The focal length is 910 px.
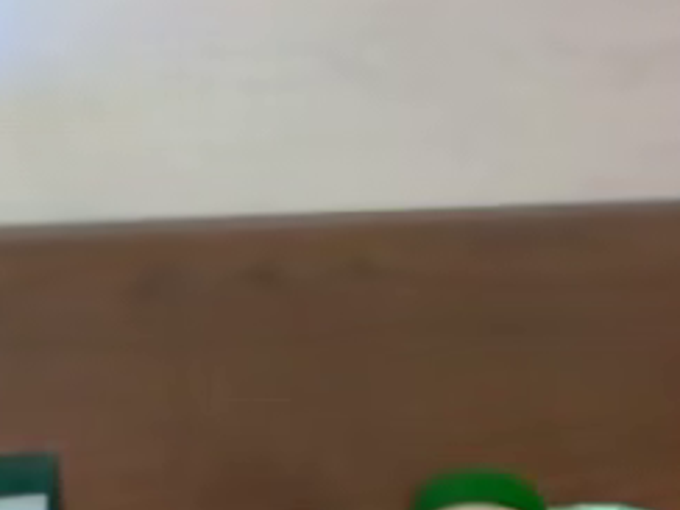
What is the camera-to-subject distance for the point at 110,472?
0.514 metres

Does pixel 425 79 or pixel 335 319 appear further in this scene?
pixel 425 79

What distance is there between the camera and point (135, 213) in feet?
2.416

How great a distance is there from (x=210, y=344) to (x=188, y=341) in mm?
16

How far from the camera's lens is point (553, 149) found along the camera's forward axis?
780mm

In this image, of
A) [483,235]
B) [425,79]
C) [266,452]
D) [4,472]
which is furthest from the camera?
[483,235]

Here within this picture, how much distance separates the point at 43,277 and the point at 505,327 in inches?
13.35

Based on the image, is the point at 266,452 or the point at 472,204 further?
the point at 472,204

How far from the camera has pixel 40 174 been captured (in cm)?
69.9

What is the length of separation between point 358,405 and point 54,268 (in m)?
0.260

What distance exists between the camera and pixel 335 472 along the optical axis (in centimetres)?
53.8

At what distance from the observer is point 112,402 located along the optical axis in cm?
56.3

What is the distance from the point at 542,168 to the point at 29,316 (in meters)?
0.427

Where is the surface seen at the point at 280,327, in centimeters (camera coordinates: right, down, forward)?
(-4.3, 5.1, 64.5)

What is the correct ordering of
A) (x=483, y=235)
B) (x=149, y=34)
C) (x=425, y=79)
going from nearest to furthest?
(x=149, y=34), (x=425, y=79), (x=483, y=235)

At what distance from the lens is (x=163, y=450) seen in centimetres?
53.5

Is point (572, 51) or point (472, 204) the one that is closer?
point (572, 51)

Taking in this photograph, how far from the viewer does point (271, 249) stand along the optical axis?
2.374 feet

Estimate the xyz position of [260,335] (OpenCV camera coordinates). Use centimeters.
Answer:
(-5.6, 5.6, 63.4)

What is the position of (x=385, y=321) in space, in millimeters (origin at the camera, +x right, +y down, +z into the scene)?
(30, 48, 664)

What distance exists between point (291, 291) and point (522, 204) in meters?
0.231

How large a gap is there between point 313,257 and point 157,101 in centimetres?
17.0

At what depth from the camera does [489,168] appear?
2.554ft
